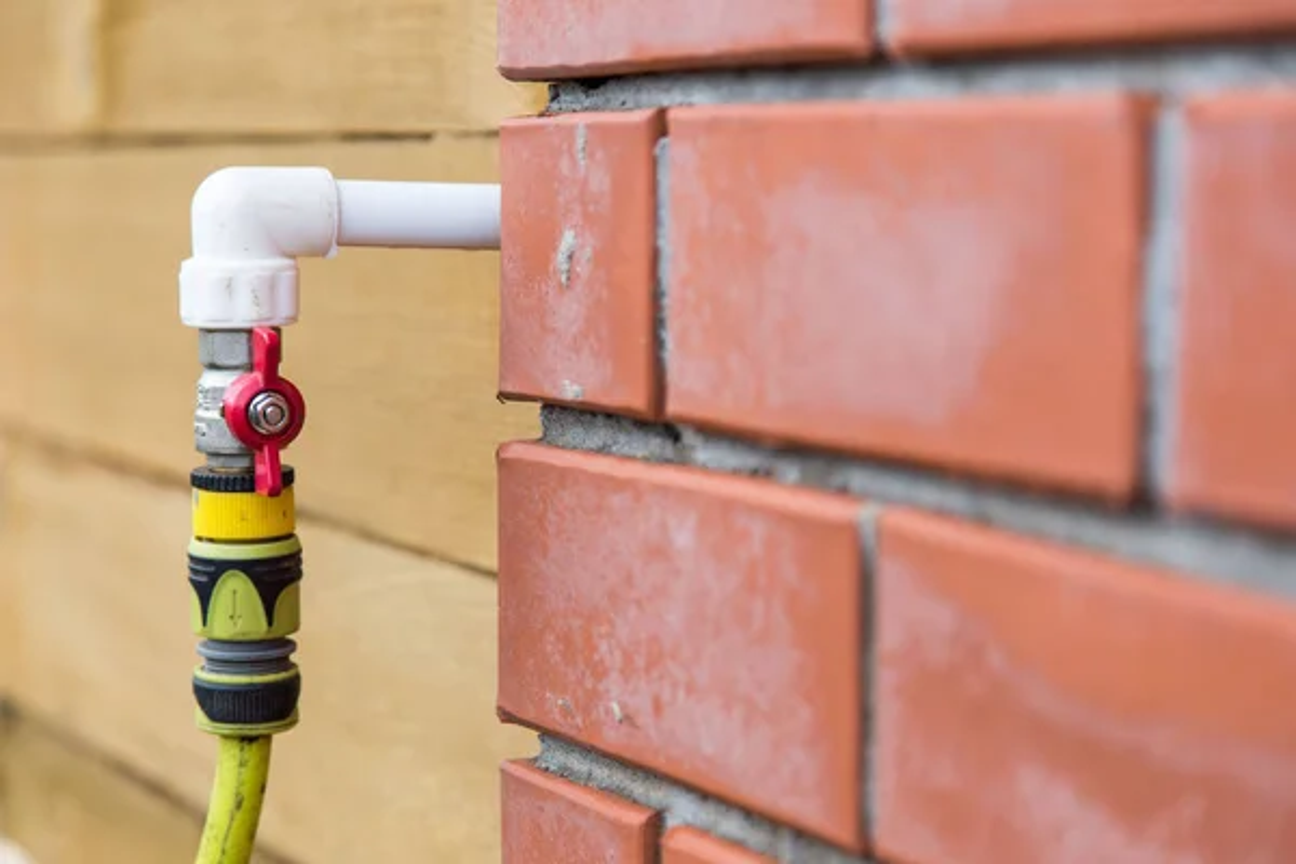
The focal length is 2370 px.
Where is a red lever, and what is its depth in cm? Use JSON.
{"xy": [264, 409], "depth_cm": 85.5}
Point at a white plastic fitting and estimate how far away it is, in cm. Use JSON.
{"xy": [309, 227], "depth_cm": 87.5}
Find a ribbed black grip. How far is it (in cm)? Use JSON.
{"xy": [249, 700], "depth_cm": 86.7}
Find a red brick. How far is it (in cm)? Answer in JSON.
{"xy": [914, 279], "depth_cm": 70.3}
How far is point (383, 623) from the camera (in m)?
1.099
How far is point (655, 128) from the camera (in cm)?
78.1
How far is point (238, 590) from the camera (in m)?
0.863
